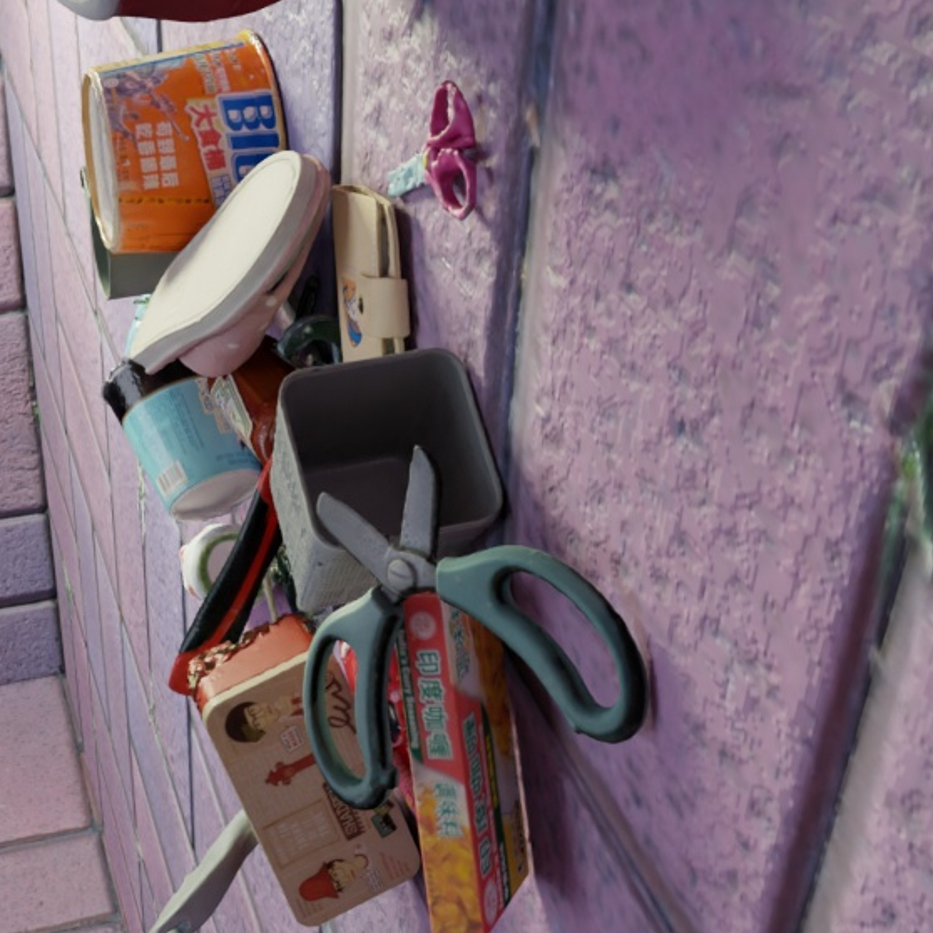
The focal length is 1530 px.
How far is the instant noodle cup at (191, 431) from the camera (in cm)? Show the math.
Edge pixels: (125, 361), (229, 511)
Physical size ~ 14.2 cm
Size in the image = sqrt((229 - 125)**2 + (511 - 361)**2) = 183 px
Depth = focal length * physical size / size in the image = 1530 * 14.2 / 183 = 118.7 cm
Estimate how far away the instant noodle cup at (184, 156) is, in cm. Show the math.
Edge pixels: (182, 49), (181, 249)
Physical size ~ 13.3 cm
Size in the image = sqrt((182 - 181)**2 + (249 - 49)**2) = 200 px
Depth = focal length * physical size / size in the image = 1530 * 13.3 / 200 = 101.7 cm
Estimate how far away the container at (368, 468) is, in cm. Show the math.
Edge pixels: (303, 368), (356, 598)
Physical size ~ 11.4 cm
Size in the image = sqrt((356 - 303)**2 + (598 - 368)**2) = 236 px
Depth = focal length * physical size / size in the image = 1530 * 11.4 / 236 = 73.9 cm
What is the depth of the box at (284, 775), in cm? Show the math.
Edge pixels: (246, 633), (367, 902)
Physical size ~ 17.6 cm
Size in the image = sqrt((367 - 246)**2 + (902 - 633)**2) = 295 px
Depth = focal length * physical size / size in the image = 1530 * 17.6 / 295 = 91.3 cm
